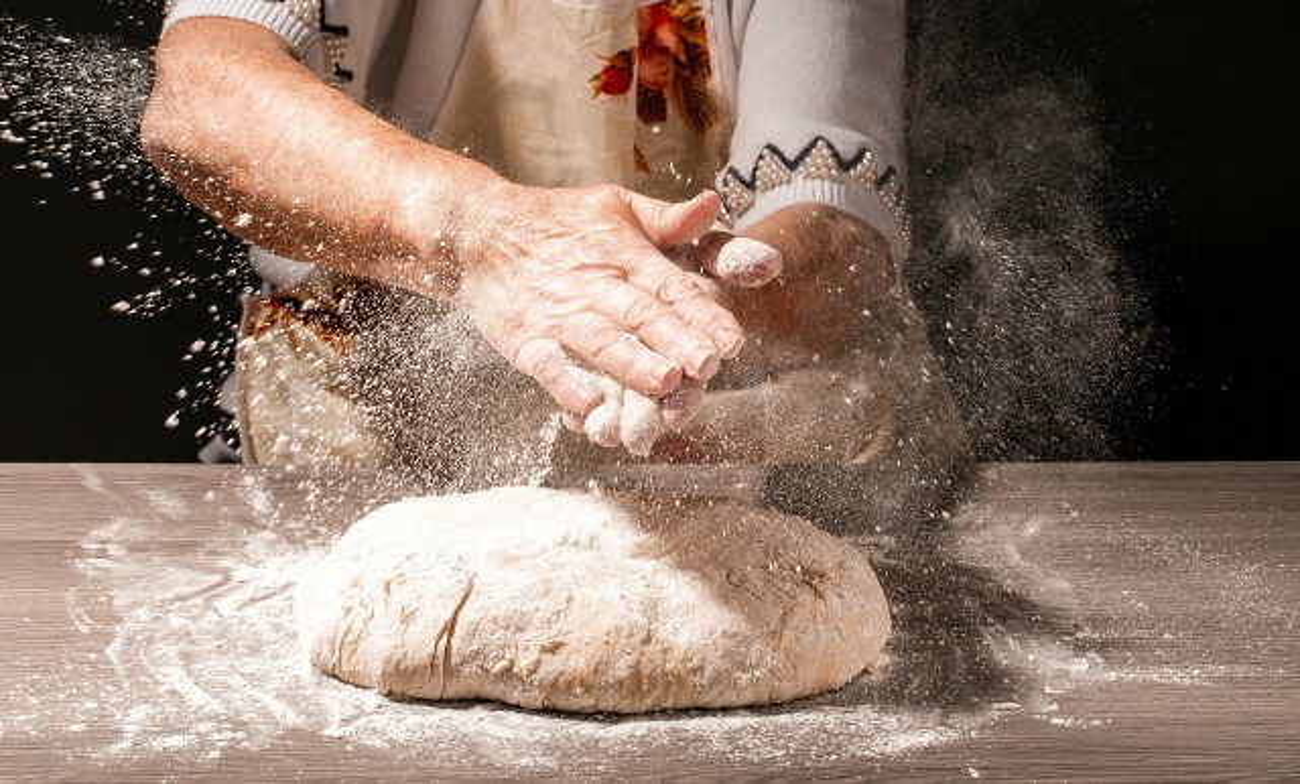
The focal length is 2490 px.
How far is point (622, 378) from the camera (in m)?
1.35
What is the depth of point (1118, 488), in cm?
174.0
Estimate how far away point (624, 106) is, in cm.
183.1
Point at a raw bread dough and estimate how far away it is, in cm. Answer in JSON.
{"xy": [590, 602], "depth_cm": 133.8}
